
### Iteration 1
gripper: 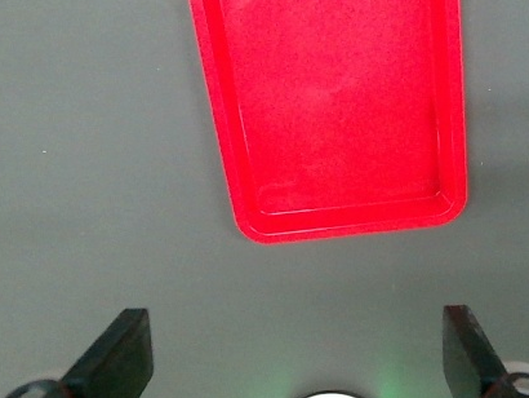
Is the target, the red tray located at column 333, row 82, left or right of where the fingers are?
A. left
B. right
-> B

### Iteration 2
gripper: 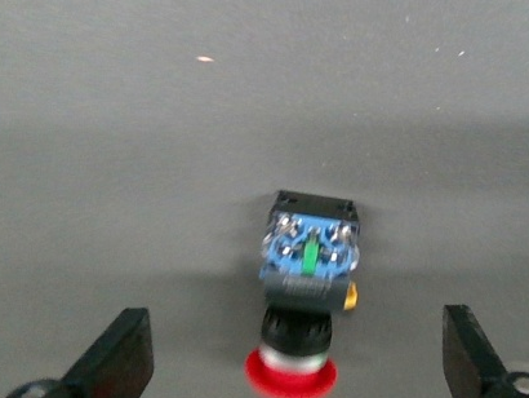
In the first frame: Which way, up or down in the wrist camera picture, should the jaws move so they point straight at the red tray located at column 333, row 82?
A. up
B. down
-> A
